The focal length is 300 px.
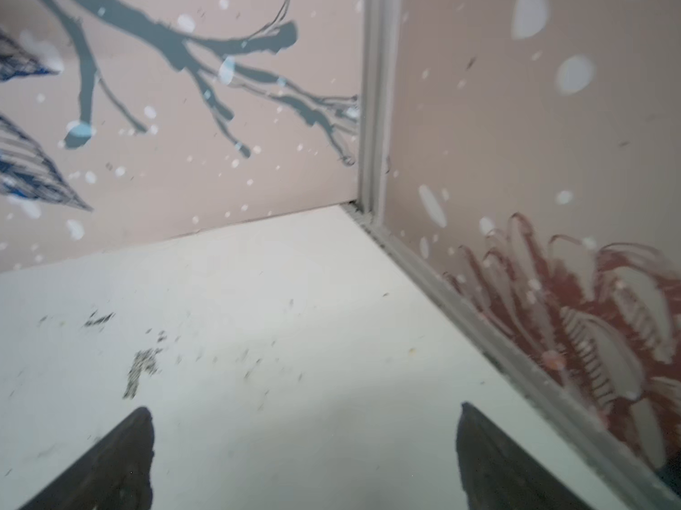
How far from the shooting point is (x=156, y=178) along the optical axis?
41.4cm

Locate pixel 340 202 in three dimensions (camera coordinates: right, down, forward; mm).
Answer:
(-2, -89, 556)

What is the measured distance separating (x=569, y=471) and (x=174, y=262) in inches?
16.15

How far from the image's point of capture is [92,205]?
1.294 ft

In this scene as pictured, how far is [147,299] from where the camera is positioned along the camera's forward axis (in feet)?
1.050

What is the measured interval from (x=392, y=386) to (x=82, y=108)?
1.523 ft

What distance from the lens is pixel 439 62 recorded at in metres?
0.351

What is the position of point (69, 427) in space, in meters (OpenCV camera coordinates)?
(-0.204, 0.121, 0.209)

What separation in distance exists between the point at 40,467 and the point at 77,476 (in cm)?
21.4

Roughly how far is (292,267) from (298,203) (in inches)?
7.06

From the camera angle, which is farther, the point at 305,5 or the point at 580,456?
the point at 305,5

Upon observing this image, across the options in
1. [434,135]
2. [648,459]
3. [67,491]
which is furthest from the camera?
[434,135]

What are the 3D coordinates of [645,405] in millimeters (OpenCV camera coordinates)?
(220, 102, 251)

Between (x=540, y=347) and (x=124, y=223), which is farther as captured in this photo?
(x=124, y=223)

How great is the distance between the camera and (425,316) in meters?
0.313

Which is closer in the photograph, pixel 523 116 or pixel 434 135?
pixel 523 116

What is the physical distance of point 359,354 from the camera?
0.274 meters

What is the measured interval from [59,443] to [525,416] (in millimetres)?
335

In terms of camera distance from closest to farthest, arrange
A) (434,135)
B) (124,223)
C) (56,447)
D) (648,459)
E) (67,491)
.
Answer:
(67,491)
(56,447)
(648,459)
(434,135)
(124,223)

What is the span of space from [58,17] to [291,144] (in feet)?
0.996

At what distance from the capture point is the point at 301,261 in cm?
38.2

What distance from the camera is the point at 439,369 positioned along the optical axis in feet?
0.872

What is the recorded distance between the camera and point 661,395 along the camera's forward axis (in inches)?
9.45
